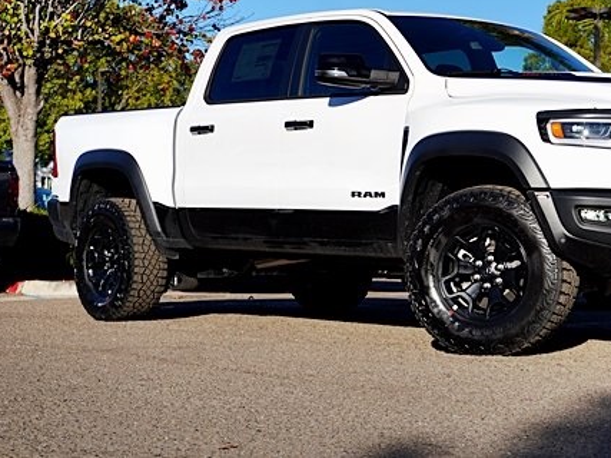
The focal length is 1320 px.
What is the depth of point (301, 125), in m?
7.95
